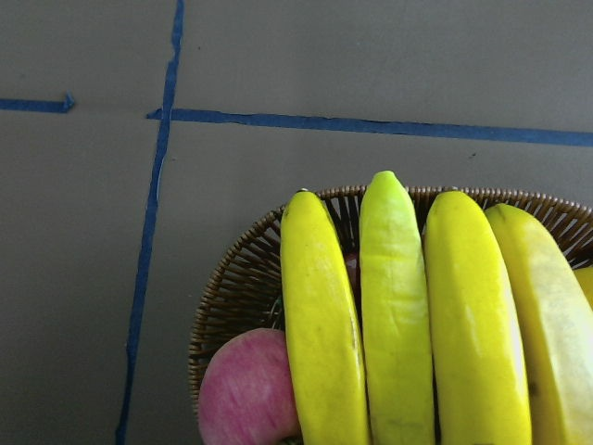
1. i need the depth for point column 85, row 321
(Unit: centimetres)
35.1 cm.
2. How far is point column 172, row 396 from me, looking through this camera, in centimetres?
33.3 cm.
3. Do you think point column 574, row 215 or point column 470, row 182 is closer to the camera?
Point column 574, row 215.
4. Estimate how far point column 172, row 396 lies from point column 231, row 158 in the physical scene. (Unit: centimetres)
19.2 cm.
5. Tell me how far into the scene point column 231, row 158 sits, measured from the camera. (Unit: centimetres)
34.3 cm.
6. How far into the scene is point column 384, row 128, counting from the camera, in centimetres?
32.5 cm.
